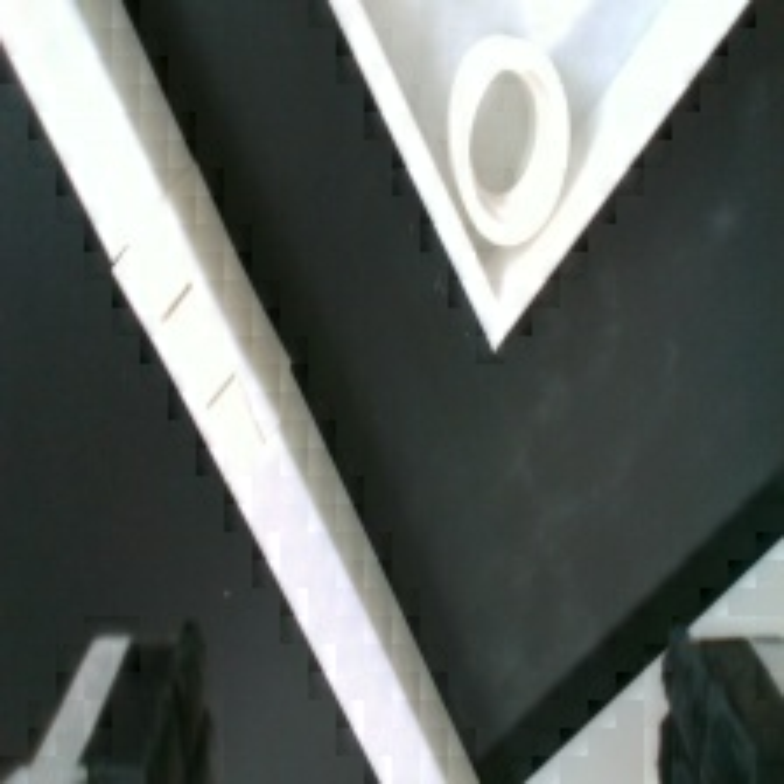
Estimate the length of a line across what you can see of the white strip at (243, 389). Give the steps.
Physical span ≈ 3.4 cm
Edge pixels: (189, 416), (287, 368)
Span in the image = √((287 − 189)² + (416 − 368)²) = 109 px
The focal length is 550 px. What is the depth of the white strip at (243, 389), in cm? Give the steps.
Distance from the camera = focal length × physical span ÷ span in the image = 550 × 3.4 ÷ 109 = 17.2 cm
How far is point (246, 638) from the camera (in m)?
0.223
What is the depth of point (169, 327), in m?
0.167
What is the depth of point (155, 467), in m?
0.205
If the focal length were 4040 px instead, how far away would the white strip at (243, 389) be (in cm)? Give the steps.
Distance from the camera = focal length × physical span ÷ span in the image = 4040 × 3.4 ÷ 109 = 126.0 cm
